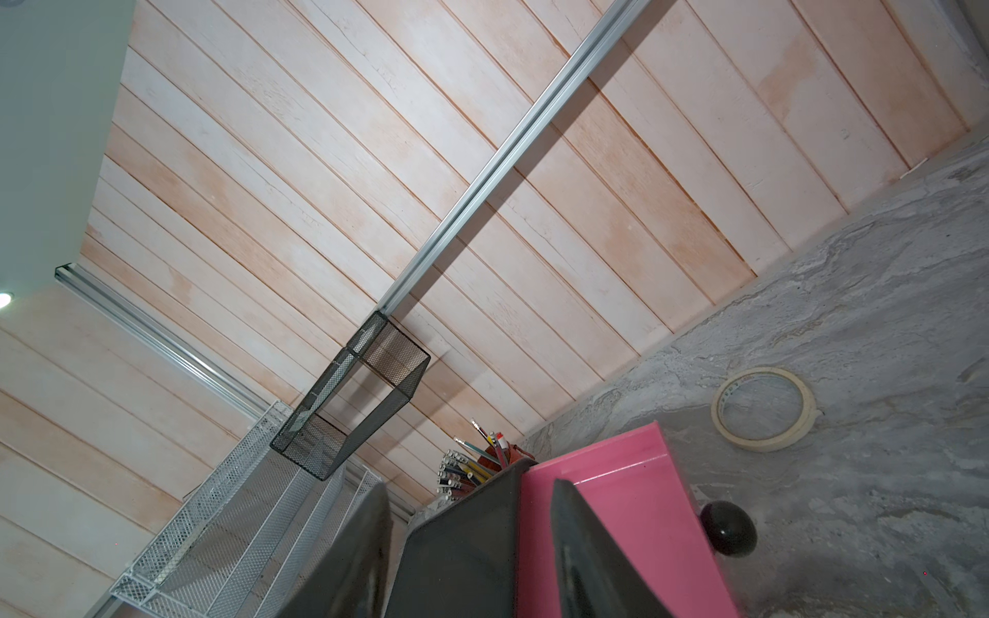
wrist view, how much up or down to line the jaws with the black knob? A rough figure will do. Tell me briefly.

You need 13 centimetres down.

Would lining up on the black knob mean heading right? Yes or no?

Yes.

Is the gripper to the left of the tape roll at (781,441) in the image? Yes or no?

Yes.

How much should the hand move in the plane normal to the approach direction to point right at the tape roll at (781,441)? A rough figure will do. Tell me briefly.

Shift 30 centimetres right and 17 centimetres down.

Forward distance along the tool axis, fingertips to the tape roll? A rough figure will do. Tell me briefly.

19 centimetres more.

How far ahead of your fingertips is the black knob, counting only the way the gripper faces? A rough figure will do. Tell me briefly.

That'd be 8 centimetres.

